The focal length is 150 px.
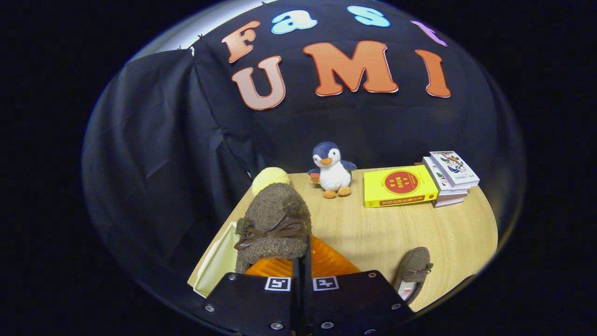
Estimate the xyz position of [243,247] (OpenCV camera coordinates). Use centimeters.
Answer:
(-5.1, 7.1, 10.9)

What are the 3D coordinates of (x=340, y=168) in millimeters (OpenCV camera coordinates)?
(137, -26, 554)

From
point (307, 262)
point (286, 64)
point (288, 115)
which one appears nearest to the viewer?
point (307, 262)

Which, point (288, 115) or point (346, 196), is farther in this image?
point (288, 115)

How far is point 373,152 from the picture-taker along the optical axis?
27.24 inches

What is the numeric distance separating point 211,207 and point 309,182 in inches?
25.32

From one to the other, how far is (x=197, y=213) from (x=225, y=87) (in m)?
0.877

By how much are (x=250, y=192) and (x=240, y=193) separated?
12.52 inches

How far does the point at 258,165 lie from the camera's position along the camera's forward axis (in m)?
1.052

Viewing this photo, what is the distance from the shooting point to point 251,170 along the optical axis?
1.028 meters

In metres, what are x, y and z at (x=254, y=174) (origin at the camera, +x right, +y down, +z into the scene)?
(-0.344, 0.000, 1.051)

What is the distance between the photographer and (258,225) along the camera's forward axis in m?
0.126

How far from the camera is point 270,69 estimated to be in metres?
0.571

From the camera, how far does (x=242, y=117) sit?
32.55 inches

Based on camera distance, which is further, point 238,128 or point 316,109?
point 238,128

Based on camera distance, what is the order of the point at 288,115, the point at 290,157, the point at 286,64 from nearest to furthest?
the point at 286,64
the point at 288,115
the point at 290,157

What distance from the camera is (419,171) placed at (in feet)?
1.557

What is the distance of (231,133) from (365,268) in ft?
3.337

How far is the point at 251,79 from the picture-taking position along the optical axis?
63.4 centimetres

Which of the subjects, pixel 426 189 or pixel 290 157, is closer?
pixel 426 189

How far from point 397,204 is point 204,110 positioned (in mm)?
1069

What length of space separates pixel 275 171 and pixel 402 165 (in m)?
0.634

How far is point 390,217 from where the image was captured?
42.2cm
